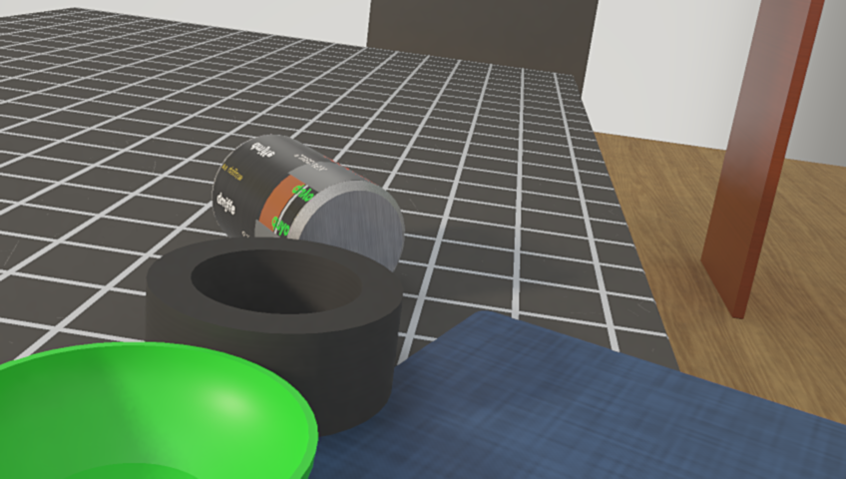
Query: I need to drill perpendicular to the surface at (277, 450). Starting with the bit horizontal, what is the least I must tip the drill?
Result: 37°
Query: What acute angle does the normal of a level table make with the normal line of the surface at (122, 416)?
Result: 43°
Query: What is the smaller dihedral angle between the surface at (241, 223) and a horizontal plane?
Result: 86°
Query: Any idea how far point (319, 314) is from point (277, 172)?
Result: 0.152 m
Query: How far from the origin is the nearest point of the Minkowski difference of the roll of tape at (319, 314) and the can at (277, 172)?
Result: 0.008 m
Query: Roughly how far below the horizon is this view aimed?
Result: 19°
